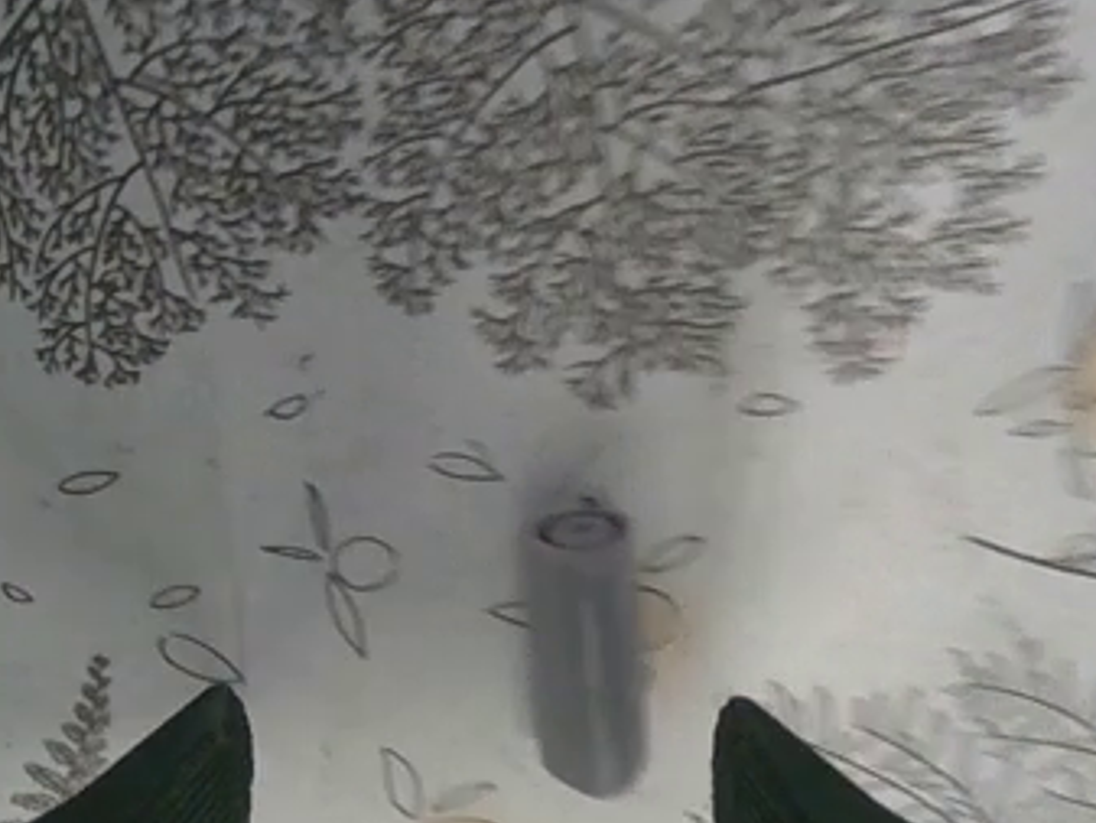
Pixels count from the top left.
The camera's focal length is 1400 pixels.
I'm about to grab the dark grey pen cap. How wide is it? (in centimetres)
Approximately 1.3 centimetres.
